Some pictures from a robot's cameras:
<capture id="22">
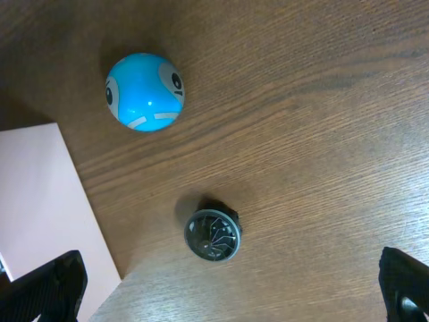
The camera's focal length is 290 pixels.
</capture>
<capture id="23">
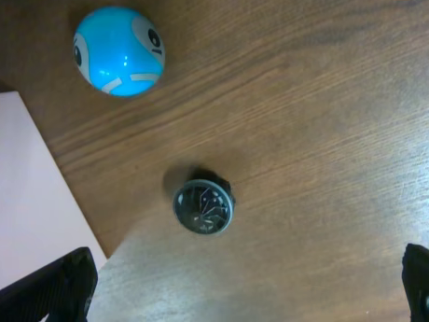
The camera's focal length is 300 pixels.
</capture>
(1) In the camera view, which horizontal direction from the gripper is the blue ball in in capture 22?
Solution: left
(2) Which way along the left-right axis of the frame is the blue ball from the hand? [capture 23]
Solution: left
